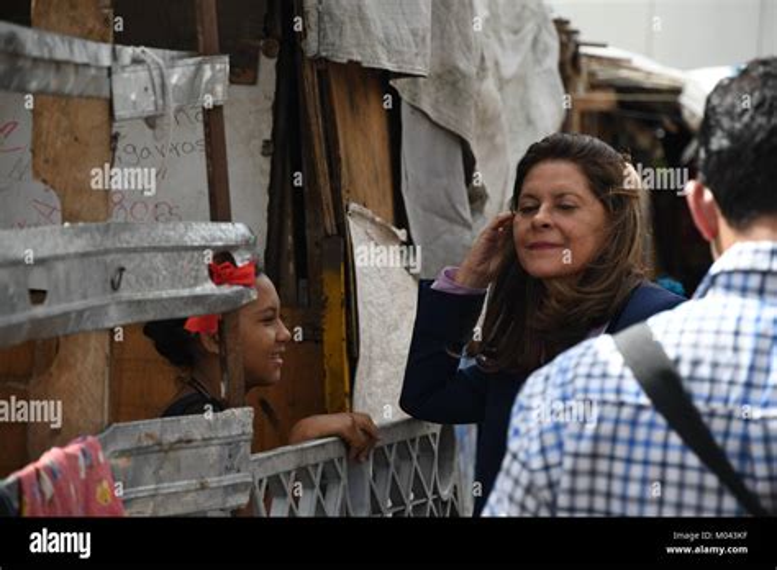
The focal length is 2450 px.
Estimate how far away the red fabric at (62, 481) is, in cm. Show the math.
Edge pixels: (2, 479), (114, 479)
Actual size: about 21.1 cm
Size in the image = 114 - 2 = 112 px
Distance = focal length * actual size / size in the image = 2450 * 21.1 / 112 = 461.6 cm
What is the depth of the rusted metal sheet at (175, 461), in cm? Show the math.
Edge pixels: (98, 436), (253, 417)
Actual size: about 35.4 cm
Size in the image = sqrt((253 - 98)^2 + (436 - 417)^2) = 156 px
Distance = focal length * actual size / size in the image = 2450 * 35.4 / 156 = 556.0 cm
